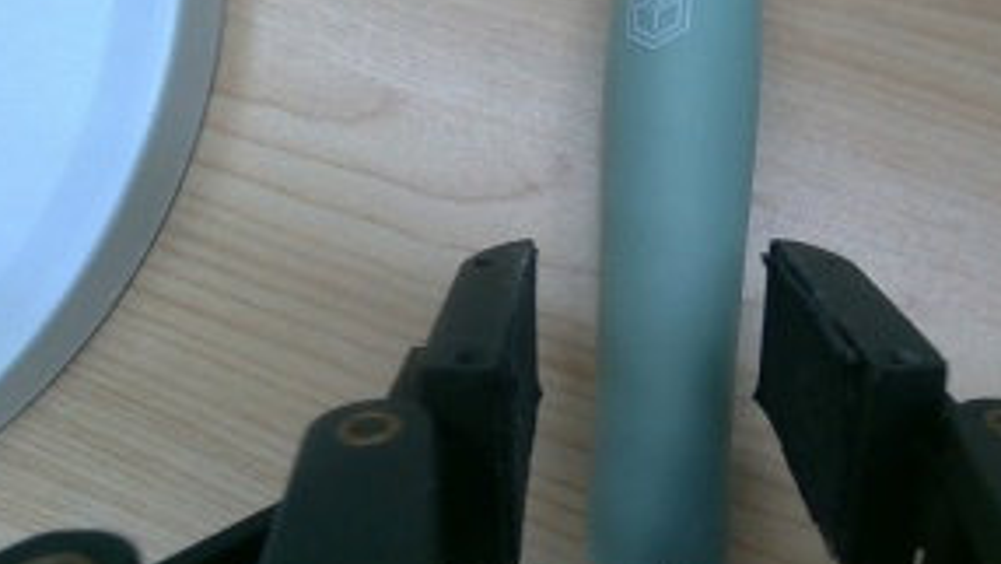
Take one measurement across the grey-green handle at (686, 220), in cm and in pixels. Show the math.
Real span: about 1.9 cm
Edges: (599, 218), (746, 223)
Span in pixels = sqrt((746 - 599)^2 + (223 - 218)^2) = 147 px
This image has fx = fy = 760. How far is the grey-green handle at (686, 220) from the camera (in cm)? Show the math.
Depth = focal length * real span / span in pixels = 760 * 1.9 / 147 = 9.8 cm
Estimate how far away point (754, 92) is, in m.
0.10
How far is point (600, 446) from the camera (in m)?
0.10
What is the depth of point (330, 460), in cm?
6.5
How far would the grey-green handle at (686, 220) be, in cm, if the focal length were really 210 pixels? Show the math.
Depth = focal length * real span / span in pixels = 210 * 1.9 / 147 = 2.7 cm
